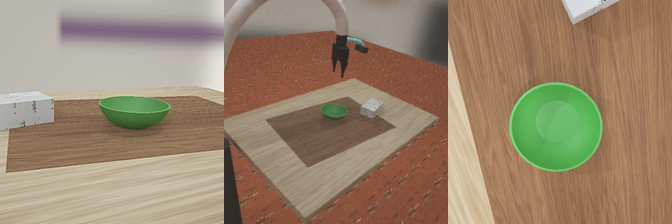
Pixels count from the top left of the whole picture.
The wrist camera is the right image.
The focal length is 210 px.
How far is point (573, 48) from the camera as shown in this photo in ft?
0.94

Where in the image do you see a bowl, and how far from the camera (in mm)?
(556,127), 306 mm

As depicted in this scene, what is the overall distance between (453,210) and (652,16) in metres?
0.41

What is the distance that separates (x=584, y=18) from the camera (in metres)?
0.28

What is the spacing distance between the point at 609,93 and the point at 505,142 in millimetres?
169

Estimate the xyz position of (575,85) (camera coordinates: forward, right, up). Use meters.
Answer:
(0.296, 0.021, 0.037)

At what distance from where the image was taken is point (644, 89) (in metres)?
0.29

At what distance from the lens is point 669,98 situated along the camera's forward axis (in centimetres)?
29.4

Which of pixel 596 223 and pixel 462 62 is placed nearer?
pixel 462 62

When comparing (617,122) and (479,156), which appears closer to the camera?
(617,122)

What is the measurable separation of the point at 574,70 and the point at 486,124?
0.487 feet

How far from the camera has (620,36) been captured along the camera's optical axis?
27.9 cm

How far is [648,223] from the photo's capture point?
33.9cm

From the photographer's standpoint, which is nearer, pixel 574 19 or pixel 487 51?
pixel 574 19

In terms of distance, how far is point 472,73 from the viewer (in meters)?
0.30

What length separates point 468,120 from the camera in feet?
1.03

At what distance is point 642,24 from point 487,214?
0.37m

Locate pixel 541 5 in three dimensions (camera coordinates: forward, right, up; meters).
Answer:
(0.276, -0.024, 0.138)
